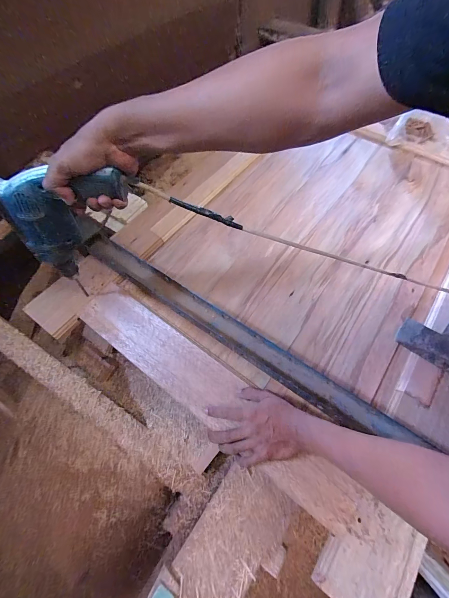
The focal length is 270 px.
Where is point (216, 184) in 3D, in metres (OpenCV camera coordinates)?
(-0.023, -0.336, 0.802)

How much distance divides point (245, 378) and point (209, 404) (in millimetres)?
87

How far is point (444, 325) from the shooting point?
0.559m

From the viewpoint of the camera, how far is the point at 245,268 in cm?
66.0

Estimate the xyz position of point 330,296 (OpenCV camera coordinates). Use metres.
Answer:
(0.243, -0.005, 0.628)

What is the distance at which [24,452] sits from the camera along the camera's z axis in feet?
2.512

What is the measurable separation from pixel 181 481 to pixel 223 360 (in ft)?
0.906

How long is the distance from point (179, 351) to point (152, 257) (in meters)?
0.255

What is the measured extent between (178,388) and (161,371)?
0.049 m

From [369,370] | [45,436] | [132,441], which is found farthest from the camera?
[45,436]

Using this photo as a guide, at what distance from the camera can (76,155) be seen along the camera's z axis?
31.5cm

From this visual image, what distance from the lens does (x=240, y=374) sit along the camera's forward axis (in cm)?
53.9

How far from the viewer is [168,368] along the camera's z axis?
0.535 m

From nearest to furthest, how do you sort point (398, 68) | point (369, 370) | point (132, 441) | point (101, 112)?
point (398, 68)
point (101, 112)
point (369, 370)
point (132, 441)

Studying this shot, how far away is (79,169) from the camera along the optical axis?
324mm

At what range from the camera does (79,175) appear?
33.3 centimetres

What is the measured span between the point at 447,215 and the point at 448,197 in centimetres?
8.0

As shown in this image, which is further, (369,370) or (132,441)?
(132,441)

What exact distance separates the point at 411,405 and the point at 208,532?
1.444 ft

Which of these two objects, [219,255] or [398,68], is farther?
[219,255]

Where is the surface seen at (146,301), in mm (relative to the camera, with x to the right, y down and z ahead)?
(-177, 7, 618)

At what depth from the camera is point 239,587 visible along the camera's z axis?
473mm

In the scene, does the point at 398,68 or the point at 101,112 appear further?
the point at 101,112
